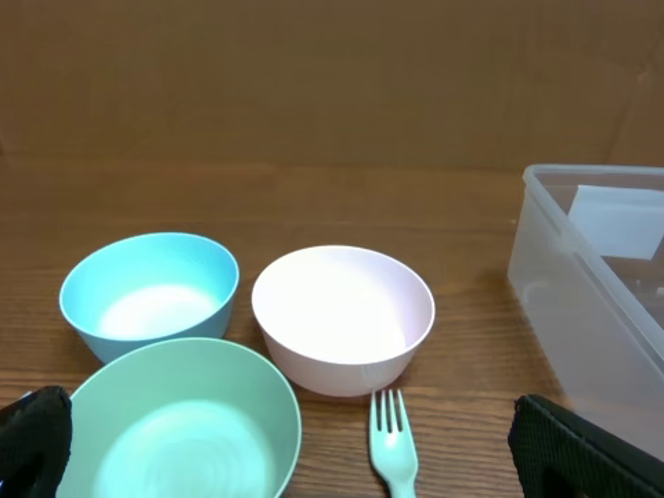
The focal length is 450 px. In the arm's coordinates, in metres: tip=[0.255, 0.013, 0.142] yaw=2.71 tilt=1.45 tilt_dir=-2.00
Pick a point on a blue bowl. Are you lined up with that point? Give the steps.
Blue bowl: pixel (147, 292)
Spot straight below the gripper: below the picture
Error right in the picture ≈ -0.115 m
Error up in the picture ≈ 0.221 m
Picture right, in the arm's axes = (cos(yaw), sin(yaw)) = (cos(2.71), sin(2.71)) = (-0.908, 0.418)
Picture up, in the arm's axes = (-sin(yaw), cos(yaw)) = (-0.418, -0.908)
Move = error right × picture right + error up × picture up = -0.115 × (-0.908, 0.418) + 0.221 × (-0.418, -0.908) = (0.012, -0.249) m
Target = tip + move = (0.255, 0.013) + (0.012, -0.249) = (0.267, -0.236) m
Distance to move = √(0.012² + (-0.249)²) = 0.249 m
Lined up (within 0.02 m)? 0.249 ≥ 0.02, so no
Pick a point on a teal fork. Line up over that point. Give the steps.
Teal fork: pixel (393, 448)
Spot straight below the gripper: below the picture
Error right in the picture ≈ 0.059 m
Error up in the picture ≈ 0.085 m
Picture right, in the arm's axes = (cos(yaw), sin(yaw)) = (cos(2.71), sin(2.71)) = (-0.908, 0.418)
Picture up, in the arm's axes = (-sin(yaw), cos(yaw)) = (-0.418, -0.908)
Move = error right × picture right + error up × picture up = 0.059 × (-0.908, 0.418) + 0.085 × (-0.418, -0.908) = (-0.089, -0.053) m
Target = tip + move = (0.255, 0.013) + (-0.089, -0.053) = (0.166, -0.040) m
Distance to move = √((-0.089)² + (-0.053)²) = 0.104 m
Lined up to begin with (within 0.02 m)? 0.104 ≥ 0.02, so no
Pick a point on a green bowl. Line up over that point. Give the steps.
Green bowl: pixel (187, 422)
Spot straight below the gripper: below the picture
Error right in the picture ≈ -0.059 m
Error up in the picture ≈ 0.104 m
Picture right, in the arm's axes = (cos(yaw), sin(yaw)) = (cos(2.71), sin(2.71)) = (-0.908, 0.418)
Picture up, in the arm's axes = (-sin(yaw), cos(yaw)) = (-0.418, -0.908)
Move = error right × picture right + error up × picture up = -0.059 × (-0.908, 0.418) + 0.104 × (-0.418, -0.908) = (0.010, -0.119) m
Target = tip + move = (0.255, 0.013) + (0.010, -0.119) = (0.265, -0.106) m
Distance to move = √(0.010² + (-0.119)²) = 0.119 m
Lined up to begin with (within 0.02 m)? 0.119 ≥ 0.02, so no
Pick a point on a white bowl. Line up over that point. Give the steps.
White bowl: pixel (343, 303)
Spot straight below the gripper: below the picture
Error right in the picture ≈ 0.041 m
Error up in the picture ≈ 0.206 m
Picture right, in the arm's axes = (cos(yaw), sin(yaw)) = (cos(2.71), sin(2.71)) = (-0.908, 0.418)
Picture up, in the arm's axes = (-sin(yaw), cos(yaw)) = (-0.418, -0.908)
Move = error right × picture right + error up × picture up = 0.041 × (-0.908, 0.418) + 0.206 × (-0.418, -0.908) = (-0.123, -0.170) m
Target = tip + move = (0.255, 0.013) + (-0.123, -0.170) = (0.132, -0.157) m
Distance to move = √((-0.123)² + (-0.170)²) = 0.210 m
Lined up to begin with (within 0.02 m)? 0.210 ≥ 0.02, so no
